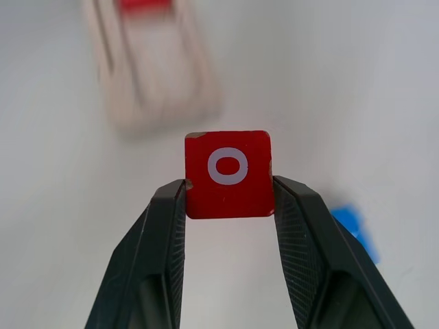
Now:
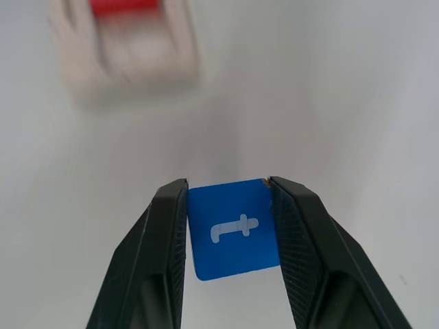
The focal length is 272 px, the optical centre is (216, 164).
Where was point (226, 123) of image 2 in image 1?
hidden
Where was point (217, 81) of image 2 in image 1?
[234, 110]
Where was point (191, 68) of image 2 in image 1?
[213, 100]
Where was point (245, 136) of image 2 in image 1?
hidden
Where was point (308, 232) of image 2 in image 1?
on the gripper
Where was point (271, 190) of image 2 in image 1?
on the gripper
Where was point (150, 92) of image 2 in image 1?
[180, 122]
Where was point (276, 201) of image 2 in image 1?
on the gripper
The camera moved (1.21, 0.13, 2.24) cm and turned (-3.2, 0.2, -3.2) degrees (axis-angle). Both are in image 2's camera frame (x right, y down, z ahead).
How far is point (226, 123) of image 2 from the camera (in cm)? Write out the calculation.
In image 1: hidden, so can't triangulate
Depth by eye ≈ 13.5 cm
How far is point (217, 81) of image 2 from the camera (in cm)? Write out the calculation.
In image 1: (234, 110)
Lens distortion: small
Without the rotation = (234, 110) rotated by (3.2, -0.2, 3.2) degrees = (237, 95)
Disparity in x = 237 − 217 = 20 px
Pixels from centre = 237 − 216 = 21 px
Depth = (focal length × move right − pixels from centre × move ahead) / disparity = (272 × 1.21 − 21 × 2.24) / 20 = (329.12 − 47.04) / 20 = 282.08 / 20 = 14.1 cm
